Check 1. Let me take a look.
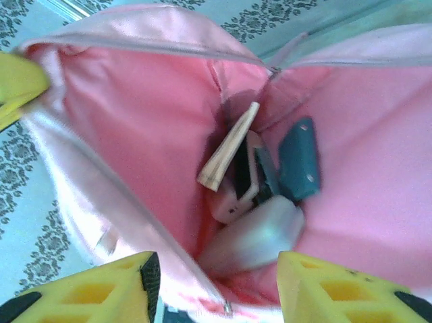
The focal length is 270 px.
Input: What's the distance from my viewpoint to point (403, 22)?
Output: 15.4 inches
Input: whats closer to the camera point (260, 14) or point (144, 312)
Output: point (144, 312)
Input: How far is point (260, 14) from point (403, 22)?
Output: 10.2 inches
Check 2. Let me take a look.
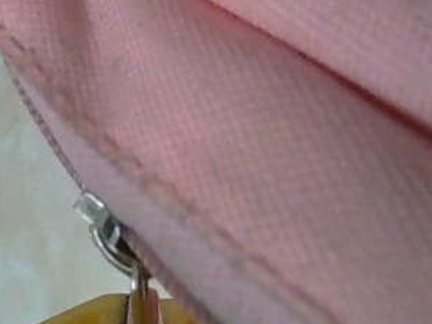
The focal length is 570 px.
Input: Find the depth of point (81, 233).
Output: 5.4 inches
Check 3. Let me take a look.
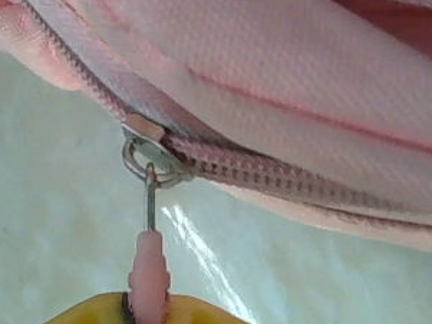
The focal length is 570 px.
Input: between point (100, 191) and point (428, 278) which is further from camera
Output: point (100, 191)
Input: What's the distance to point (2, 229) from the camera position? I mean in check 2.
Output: 5.9 inches
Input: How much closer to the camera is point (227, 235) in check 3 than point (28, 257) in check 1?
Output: 15.7 inches
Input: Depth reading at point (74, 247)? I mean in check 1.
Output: 25.5 inches
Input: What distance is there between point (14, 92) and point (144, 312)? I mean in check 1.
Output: 5.8 inches
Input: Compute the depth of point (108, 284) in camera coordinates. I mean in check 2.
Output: 5.3 inches
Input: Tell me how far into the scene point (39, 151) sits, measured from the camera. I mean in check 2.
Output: 5.7 inches
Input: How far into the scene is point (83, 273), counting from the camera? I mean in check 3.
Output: 8.3 inches
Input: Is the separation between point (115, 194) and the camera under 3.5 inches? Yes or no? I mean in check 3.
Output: no
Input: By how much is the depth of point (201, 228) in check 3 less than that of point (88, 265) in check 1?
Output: 18.7 inches
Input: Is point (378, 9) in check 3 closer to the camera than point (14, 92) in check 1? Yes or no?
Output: yes
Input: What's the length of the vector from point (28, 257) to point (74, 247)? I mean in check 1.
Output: 3.7 inches
